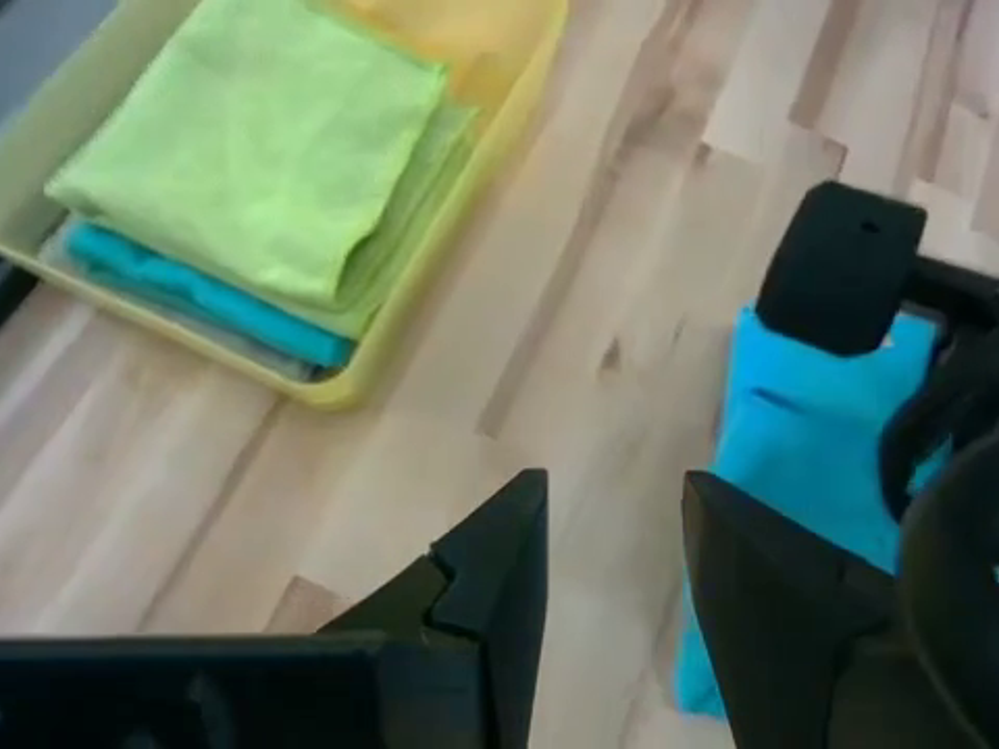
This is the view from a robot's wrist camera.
Input: Project the fingertip-to-bin at pixel (7, 209) vector onto the approach axis: how long is it? A rough figure will do.
Output: 20 cm.
Input: From the hand camera, give the bin at pixel (7, 209)'s vertical offset from the gripper centerline. A rough figure will do.
Output: That's 3 cm up, gripper frame.
Input: What is the full left/right, up/down, forward/back move of the jaws toward the lime green towel at pixel (259, 144)? A rough figure will do.
Output: Roughly 15 cm left, 5 cm up and 24 cm forward.
Input: Should you shift left or right to be lined up with the bin at pixel (7, 209)?
Output: Left, as far as I can tell.
